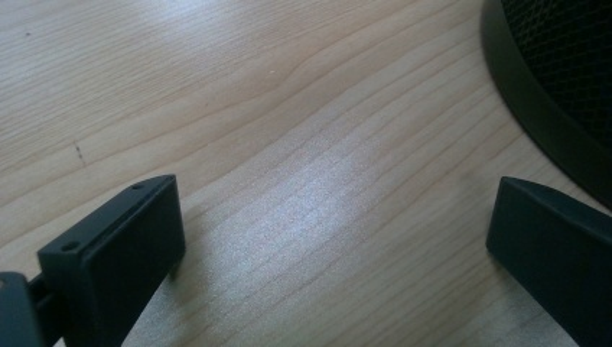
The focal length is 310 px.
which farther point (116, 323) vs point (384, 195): Point (384, 195).
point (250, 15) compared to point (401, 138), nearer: Point (401, 138).
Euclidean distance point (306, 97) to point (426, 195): 6.0 centimetres.
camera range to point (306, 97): 12.7 centimetres.
